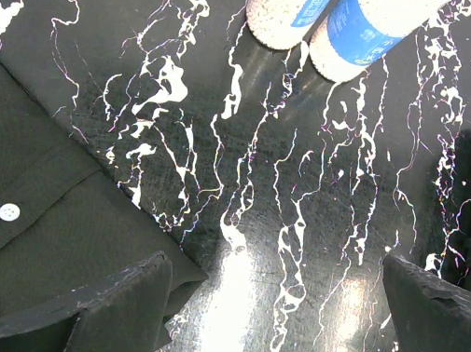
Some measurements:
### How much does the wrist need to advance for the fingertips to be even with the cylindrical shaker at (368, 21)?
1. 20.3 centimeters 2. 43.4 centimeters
1.

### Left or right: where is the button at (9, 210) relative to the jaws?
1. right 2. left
2.

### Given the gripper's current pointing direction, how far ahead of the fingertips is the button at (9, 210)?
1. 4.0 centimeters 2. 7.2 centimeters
2.

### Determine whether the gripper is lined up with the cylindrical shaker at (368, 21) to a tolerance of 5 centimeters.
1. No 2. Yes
1.

